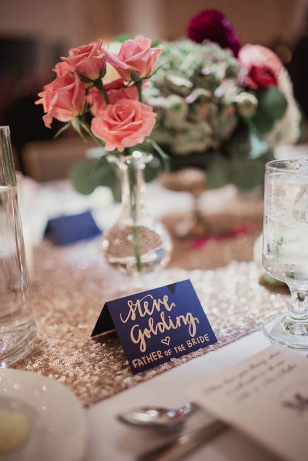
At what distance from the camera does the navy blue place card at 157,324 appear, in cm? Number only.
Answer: 57.6
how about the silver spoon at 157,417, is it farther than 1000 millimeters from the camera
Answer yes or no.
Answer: No.
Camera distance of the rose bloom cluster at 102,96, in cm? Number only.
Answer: 62.1
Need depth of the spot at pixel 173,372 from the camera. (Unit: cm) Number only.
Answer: 55.1
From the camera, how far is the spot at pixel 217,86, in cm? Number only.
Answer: 77.4
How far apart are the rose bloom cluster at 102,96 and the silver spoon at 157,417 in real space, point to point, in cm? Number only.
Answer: 30.4
